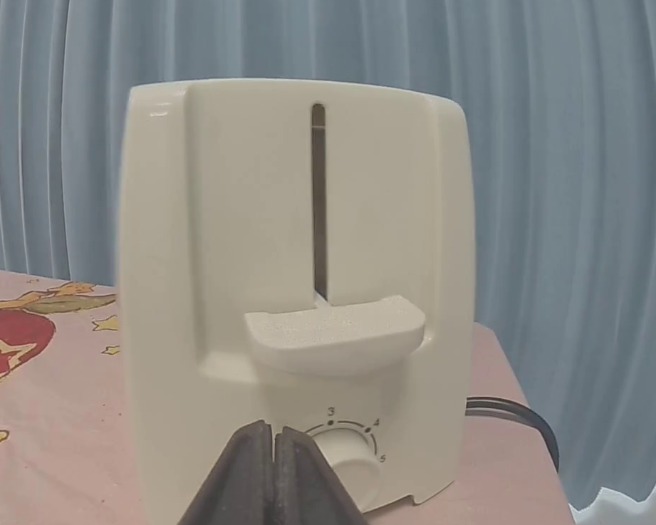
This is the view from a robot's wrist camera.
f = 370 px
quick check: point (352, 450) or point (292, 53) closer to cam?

point (352, 450)

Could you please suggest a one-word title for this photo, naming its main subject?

Toaster

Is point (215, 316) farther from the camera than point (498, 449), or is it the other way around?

point (498, 449)

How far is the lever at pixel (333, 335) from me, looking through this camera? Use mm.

97 millimetres

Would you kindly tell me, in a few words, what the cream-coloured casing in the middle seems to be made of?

Smooth, hard plastic

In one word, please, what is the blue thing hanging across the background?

Curtain

